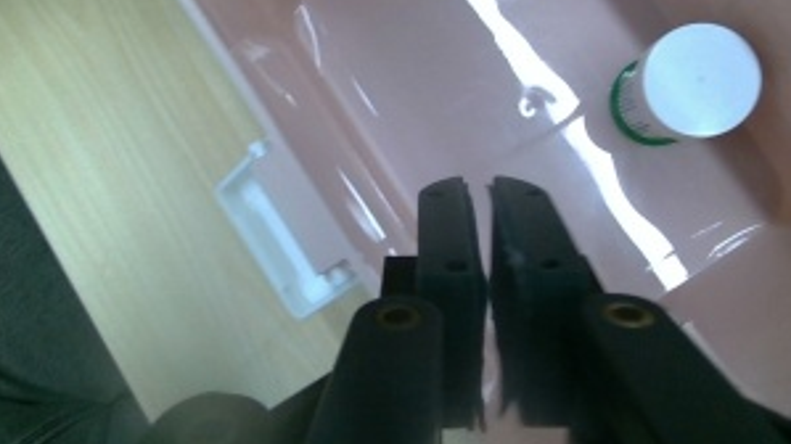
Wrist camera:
Question: Can you estimate how wide the small bottle near (686, 91) actually is?
Answer: 0.038 metres

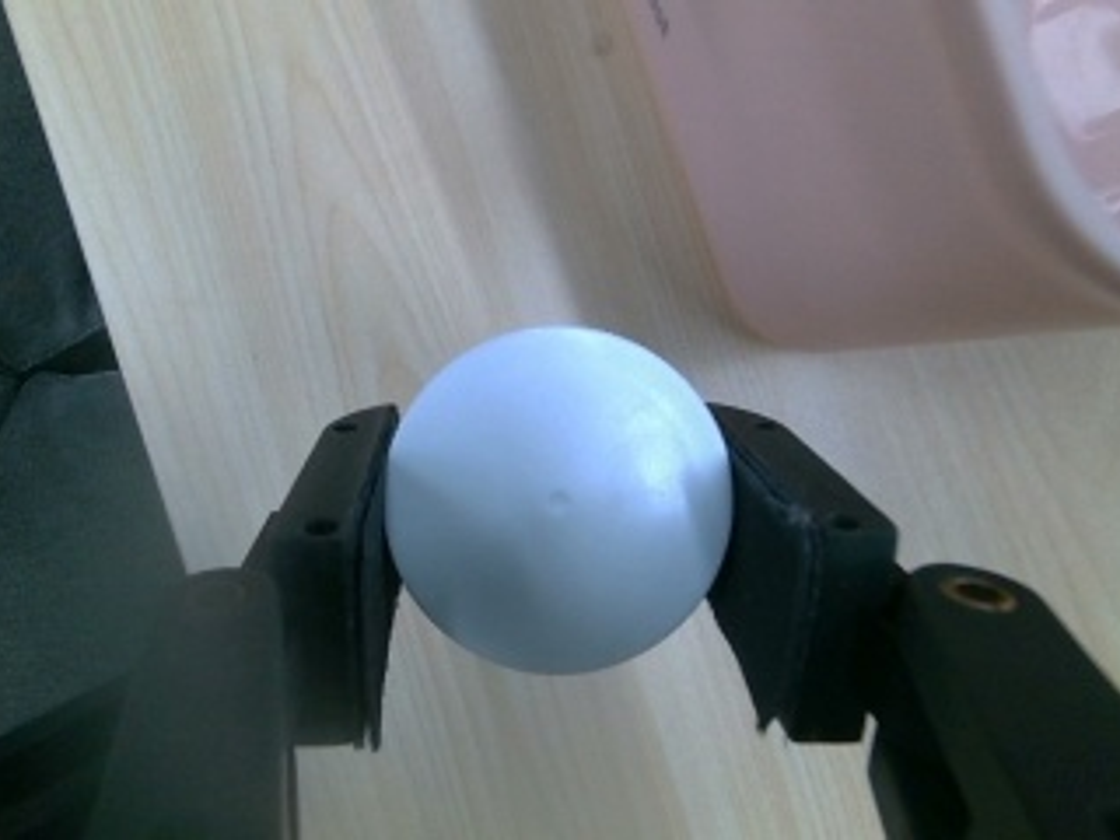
Question: Can you estimate how wide the ball near (558, 467) actually is?
Answer: 0.040 metres

